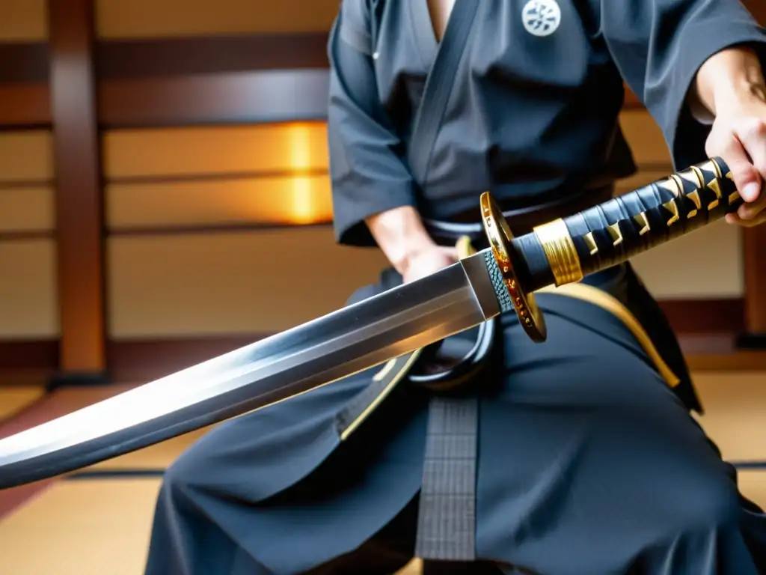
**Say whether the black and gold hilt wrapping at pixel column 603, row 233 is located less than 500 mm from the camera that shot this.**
no

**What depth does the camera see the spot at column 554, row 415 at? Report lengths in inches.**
39.8 in

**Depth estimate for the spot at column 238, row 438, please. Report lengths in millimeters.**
1048 mm

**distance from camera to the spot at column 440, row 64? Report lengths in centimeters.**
106.5 cm

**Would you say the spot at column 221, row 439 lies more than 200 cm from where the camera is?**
no

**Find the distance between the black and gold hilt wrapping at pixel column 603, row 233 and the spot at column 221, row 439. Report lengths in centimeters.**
43.4 cm

